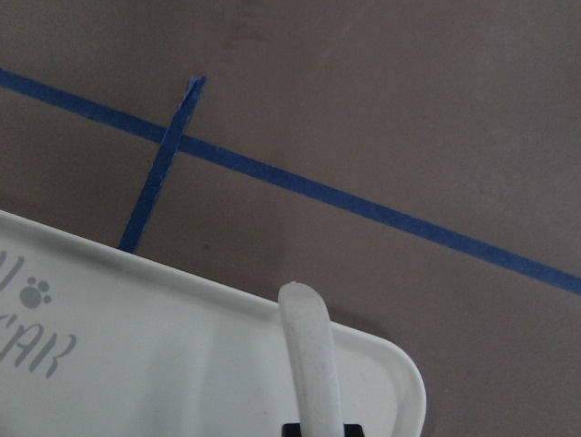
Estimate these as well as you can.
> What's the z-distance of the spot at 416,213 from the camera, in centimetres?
Approx. 26.2 cm
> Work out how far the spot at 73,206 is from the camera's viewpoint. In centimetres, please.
Approx. 24.4 cm
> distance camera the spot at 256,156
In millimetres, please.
Approx. 257 mm
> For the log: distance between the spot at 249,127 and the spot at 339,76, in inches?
Approx. 2.6 in
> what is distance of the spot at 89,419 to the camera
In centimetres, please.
Approx. 22.5 cm
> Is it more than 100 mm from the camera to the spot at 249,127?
Yes
